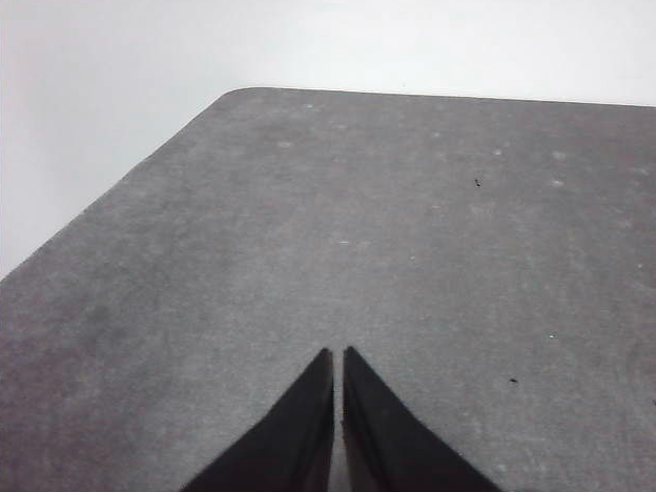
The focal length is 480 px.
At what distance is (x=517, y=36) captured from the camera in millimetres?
630

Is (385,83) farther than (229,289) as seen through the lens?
Yes

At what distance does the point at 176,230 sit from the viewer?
392mm

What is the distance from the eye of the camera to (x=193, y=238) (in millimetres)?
382

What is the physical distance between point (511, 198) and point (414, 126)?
0.20 metres

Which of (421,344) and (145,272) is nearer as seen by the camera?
(421,344)

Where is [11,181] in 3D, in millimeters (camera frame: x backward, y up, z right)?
(-837, 111, -544)

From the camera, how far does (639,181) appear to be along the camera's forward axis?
0.46 metres

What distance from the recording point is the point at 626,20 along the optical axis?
602 mm

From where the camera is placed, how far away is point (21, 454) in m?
0.23

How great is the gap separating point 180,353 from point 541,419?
20.0 cm

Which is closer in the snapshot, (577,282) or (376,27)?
(577,282)

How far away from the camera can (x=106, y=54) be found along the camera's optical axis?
0.71 meters

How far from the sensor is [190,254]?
0.36 metres

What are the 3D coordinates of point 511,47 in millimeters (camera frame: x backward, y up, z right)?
(-638, 266, 246)

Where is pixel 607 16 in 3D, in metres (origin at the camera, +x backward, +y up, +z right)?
(-0.603, 0.294, 0.356)

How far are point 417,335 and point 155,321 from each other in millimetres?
164

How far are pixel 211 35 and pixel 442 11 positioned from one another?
1.048ft

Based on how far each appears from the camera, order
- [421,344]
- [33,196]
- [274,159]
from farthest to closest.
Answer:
[33,196], [274,159], [421,344]

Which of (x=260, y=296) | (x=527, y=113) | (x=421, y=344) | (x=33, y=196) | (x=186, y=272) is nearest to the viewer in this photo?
(x=421, y=344)

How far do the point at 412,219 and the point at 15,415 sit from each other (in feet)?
0.98

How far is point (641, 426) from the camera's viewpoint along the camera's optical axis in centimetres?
23.6

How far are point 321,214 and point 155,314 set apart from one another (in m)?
0.16
